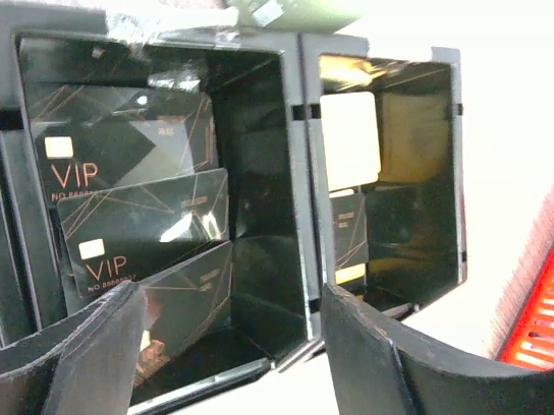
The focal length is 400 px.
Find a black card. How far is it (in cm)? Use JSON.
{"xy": [128, 232], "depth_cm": 19.5}
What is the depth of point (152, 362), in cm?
20.9
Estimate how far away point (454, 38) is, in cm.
34.5
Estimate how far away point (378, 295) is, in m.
0.291
